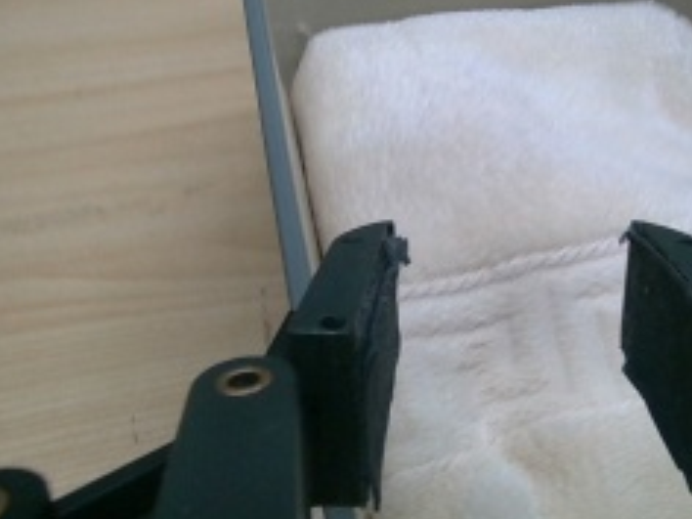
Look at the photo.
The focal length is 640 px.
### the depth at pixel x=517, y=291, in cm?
16.1

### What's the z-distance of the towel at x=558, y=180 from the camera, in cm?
17.5

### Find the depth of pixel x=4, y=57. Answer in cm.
32.0

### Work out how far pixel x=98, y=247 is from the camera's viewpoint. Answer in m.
0.252

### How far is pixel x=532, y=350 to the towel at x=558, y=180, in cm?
5.1

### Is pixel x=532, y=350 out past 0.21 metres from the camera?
nope

